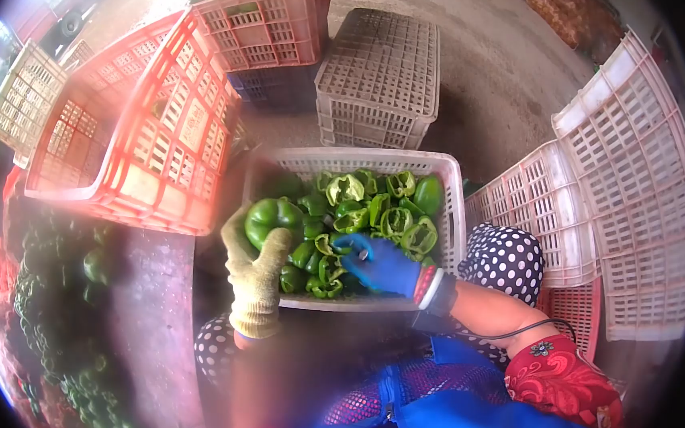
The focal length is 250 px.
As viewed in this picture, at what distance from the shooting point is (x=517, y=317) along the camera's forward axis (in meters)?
0.26

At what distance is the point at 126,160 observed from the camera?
20.4 centimetres

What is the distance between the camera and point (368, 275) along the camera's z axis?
0.36 metres

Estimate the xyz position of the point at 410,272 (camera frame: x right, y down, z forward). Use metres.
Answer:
(0.104, 0.089, 0.360)

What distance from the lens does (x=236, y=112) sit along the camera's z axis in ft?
1.62

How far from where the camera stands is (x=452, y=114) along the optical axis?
0.92 meters

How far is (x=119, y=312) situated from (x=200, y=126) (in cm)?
52.6

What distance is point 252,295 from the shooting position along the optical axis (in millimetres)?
265

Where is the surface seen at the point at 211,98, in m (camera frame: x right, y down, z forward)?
(-0.249, -0.219, 0.384)

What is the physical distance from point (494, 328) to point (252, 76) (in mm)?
901

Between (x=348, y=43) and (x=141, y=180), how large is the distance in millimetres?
689

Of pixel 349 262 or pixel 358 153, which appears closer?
pixel 349 262

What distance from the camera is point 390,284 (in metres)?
0.36

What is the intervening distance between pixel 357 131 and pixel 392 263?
49.1 centimetres

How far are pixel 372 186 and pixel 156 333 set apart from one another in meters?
0.64

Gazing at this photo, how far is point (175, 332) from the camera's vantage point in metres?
0.39

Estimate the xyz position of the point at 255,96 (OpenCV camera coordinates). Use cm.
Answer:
(-31.2, -42.0, 77.7)

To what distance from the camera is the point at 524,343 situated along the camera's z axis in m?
0.23

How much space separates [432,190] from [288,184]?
14.49 inches
